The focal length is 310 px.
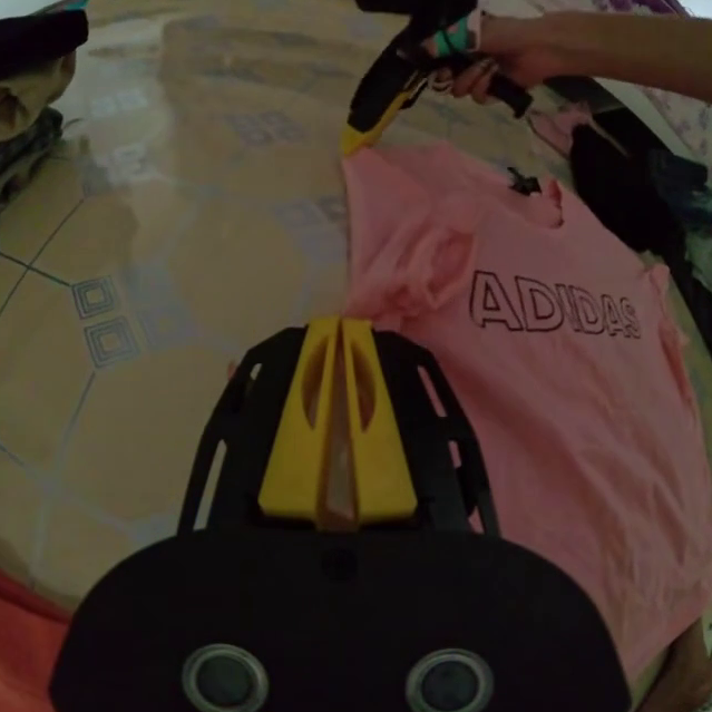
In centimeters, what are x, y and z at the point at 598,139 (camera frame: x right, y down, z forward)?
(62.2, -52.0, 52.5)

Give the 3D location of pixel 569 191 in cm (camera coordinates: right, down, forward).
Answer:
(44.3, -32.3, 49.8)

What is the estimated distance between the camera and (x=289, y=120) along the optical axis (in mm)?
329

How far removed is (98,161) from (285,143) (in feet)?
0.736

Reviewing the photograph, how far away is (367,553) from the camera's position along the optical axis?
52 millimetres

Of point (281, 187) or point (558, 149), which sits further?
point (558, 149)

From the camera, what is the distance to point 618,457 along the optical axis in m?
0.268

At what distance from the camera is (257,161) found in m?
0.287

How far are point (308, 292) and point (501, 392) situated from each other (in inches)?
7.18

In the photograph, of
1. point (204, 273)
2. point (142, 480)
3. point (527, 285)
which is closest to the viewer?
point (142, 480)

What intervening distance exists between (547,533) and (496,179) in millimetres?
448

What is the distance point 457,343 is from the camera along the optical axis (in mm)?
258

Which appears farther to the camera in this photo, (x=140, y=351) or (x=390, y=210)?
(x=390, y=210)

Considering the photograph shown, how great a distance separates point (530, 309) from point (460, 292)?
0.296 feet

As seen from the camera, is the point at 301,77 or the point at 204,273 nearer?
the point at 204,273

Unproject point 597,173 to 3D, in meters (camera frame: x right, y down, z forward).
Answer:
(0.556, -0.395, 0.508)

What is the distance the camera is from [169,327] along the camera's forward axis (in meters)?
0.203

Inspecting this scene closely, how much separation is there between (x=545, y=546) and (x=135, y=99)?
0.714 metres

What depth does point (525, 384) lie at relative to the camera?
0.262 m

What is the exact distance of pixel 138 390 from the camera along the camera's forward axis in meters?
0.182

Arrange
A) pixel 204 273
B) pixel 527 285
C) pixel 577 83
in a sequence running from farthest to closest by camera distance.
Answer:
pixel 577 83 → pixel 527 285 → pixel 204 273

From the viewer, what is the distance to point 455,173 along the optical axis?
1.197 feet

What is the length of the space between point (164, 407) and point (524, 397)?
0.284 metres
